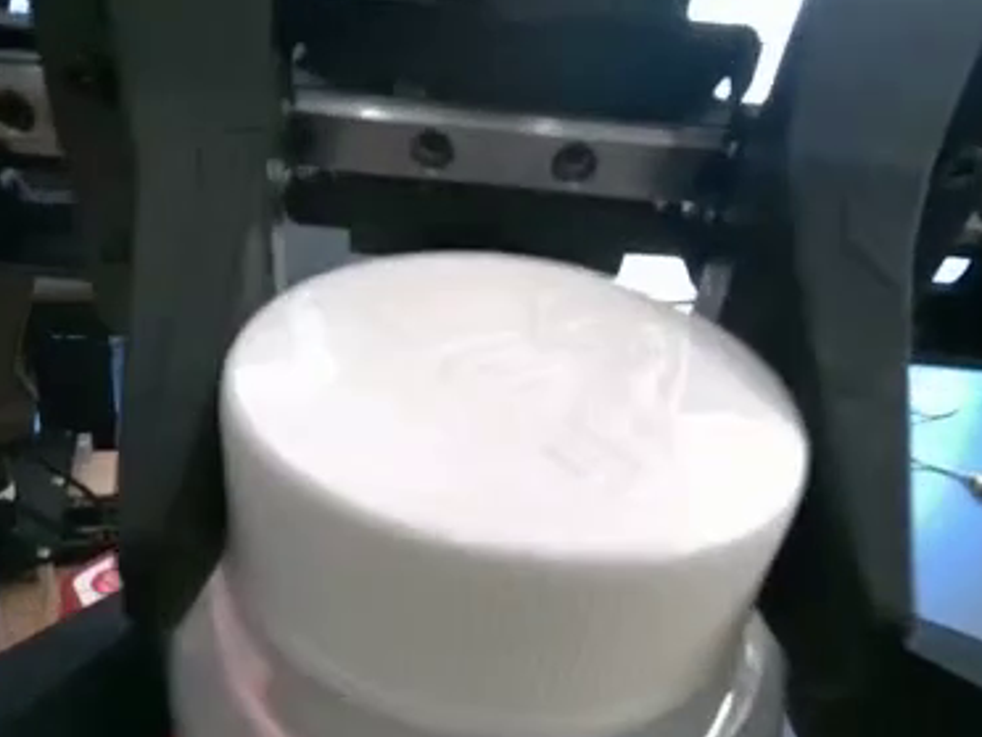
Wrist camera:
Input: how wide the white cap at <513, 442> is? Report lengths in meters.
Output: 0.044
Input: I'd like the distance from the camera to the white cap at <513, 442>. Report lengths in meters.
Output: 0.064
